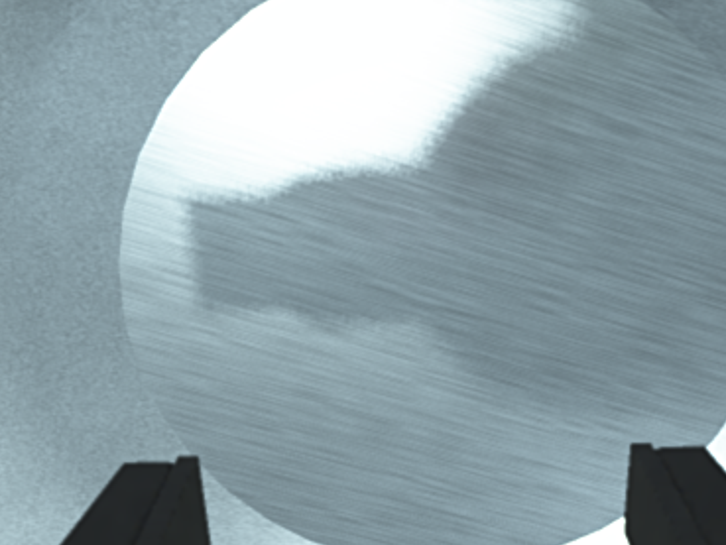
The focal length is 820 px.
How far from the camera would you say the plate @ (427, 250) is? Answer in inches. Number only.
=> 6.1
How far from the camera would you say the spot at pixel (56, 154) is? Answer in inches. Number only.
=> 5.9
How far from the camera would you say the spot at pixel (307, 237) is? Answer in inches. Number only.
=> 6.2
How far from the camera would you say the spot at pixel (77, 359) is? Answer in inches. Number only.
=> 6.5
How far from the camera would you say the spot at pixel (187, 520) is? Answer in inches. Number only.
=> 3.2
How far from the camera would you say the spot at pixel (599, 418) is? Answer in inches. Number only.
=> 6.6
